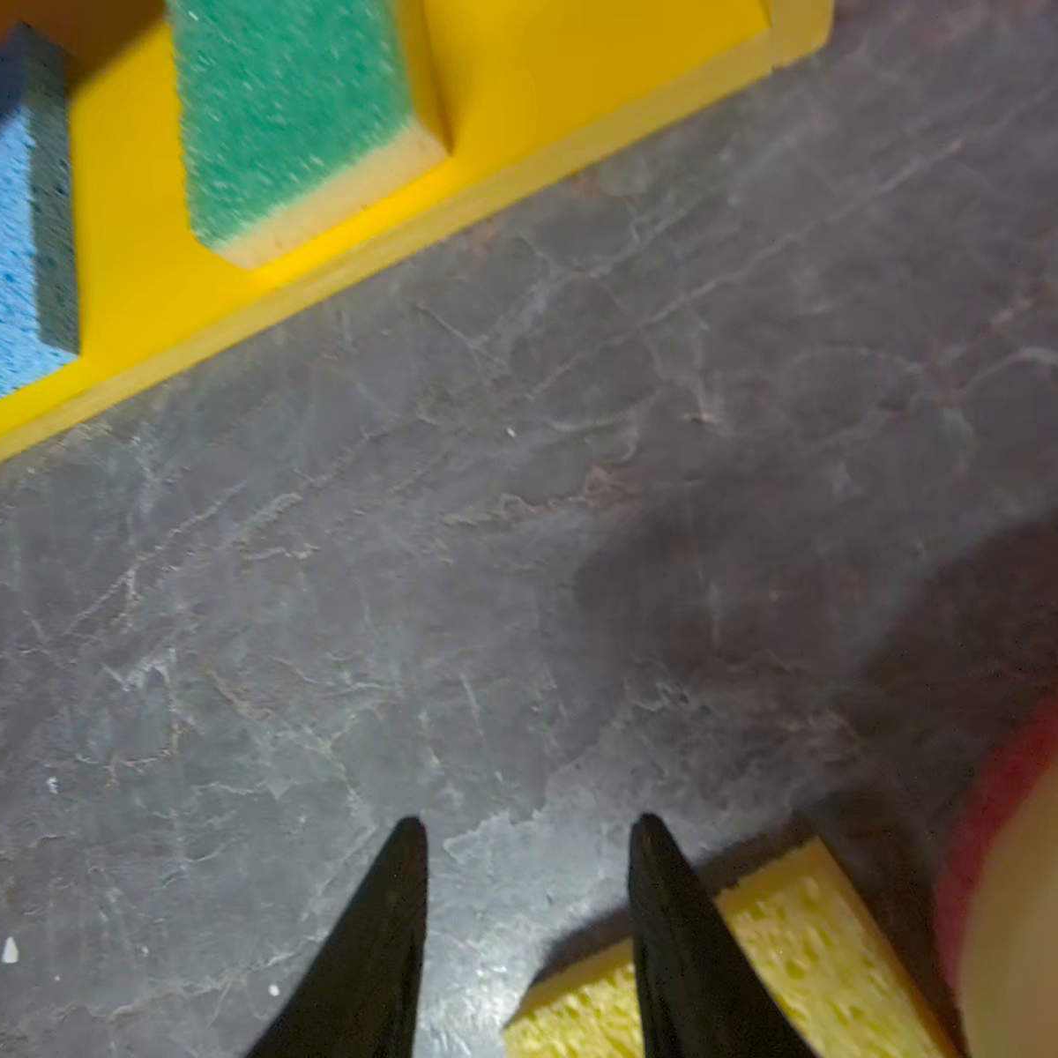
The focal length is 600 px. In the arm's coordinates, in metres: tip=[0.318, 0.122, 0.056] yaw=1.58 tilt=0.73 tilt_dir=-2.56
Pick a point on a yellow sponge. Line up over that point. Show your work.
Yellow sponge: at (809, 953)
Spot straight below the gripper: (596, 776)
Error right in the image ≈ 0.042 m
Error up in the image ≈ -0.019 m
Image right, in the arm's axes = (cos(yaw), sin(yaw)) = (cos(1.58), sin(1.58)) = (-0.009, 1.000)
Image up, in the arm's axes = (-sin(yaw), cos(yaw)) = (-1.000, -0.009)
Move = error right · image right + error up · image up = 0.042 · (-0.009, 1.000) + (-0.019) · (-1.000, -0.009) = (0.019, 0.042) m
Target = tip + move = (0.318, 0.122) + (0.019, 0.042) = (0.337, 0.164) m
Distance to move = √(0.019² + 0.042²) = 0.046 m
Lined up to begin with (within 0.02 m)? 0.046 ≥ 0.02, so no
